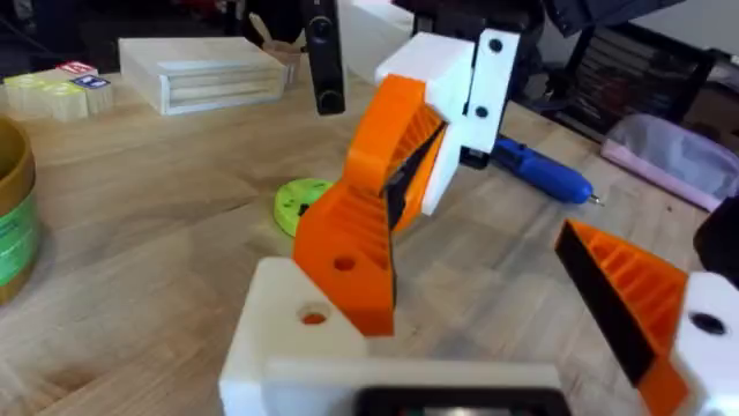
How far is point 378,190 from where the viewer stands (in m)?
0.183

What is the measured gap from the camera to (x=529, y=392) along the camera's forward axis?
3.07 inches

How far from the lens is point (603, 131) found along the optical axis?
5.710 ft

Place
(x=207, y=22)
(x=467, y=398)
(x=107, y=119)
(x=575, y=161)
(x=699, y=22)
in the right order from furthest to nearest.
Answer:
1. (x=207, y=22)
2. (x=699, y=22)
3. (x=575, y=161)
4. (x=107, y=119)
5. (x=467, y=398)

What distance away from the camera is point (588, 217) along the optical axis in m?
0.610

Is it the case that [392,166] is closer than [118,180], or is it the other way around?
[392,166]

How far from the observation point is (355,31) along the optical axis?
1.079 ft

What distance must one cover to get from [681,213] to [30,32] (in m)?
1.736

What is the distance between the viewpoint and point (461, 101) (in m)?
0.245

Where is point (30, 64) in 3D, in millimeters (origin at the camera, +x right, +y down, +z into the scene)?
(-1014, -447, 1270)

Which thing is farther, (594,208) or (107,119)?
(594,208)

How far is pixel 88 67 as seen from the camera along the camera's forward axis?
0.512 m

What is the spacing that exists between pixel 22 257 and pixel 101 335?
0.237ft

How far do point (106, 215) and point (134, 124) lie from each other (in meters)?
0.170

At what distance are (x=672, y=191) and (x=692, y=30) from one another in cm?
160.2

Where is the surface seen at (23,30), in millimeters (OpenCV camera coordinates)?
(-1037, -549, 1273)

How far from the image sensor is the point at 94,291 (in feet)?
1.022
